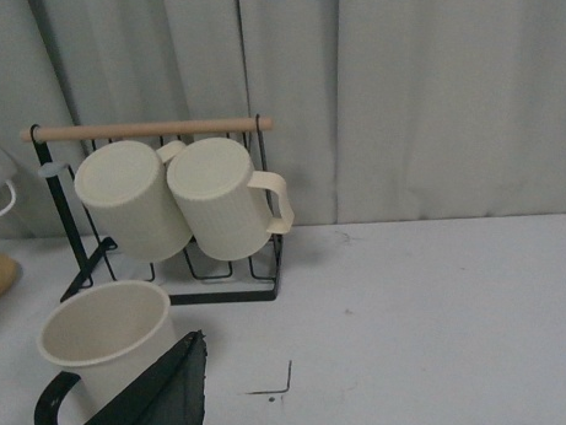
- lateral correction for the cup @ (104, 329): left
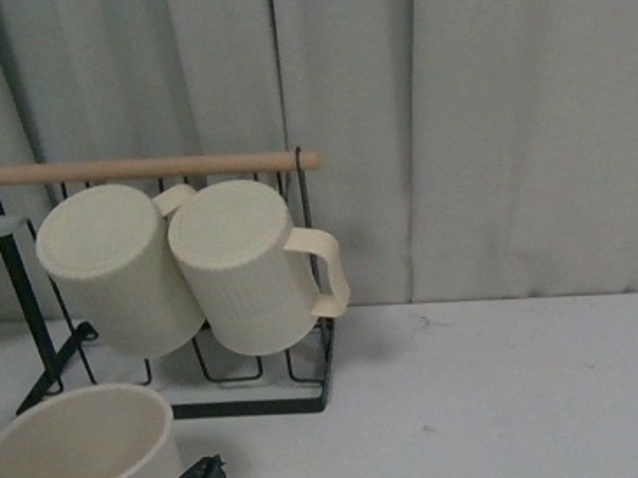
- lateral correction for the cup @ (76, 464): left
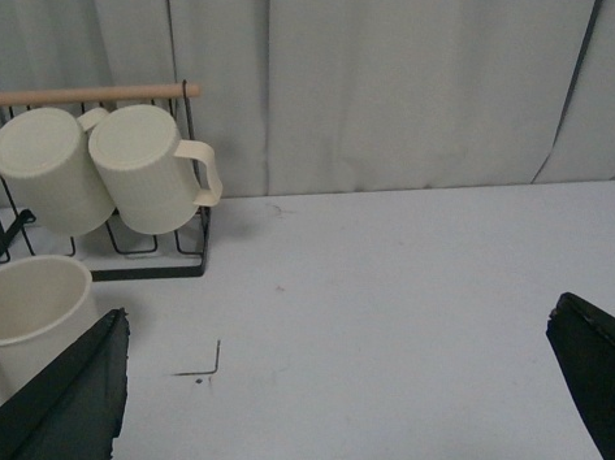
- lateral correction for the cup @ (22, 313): left
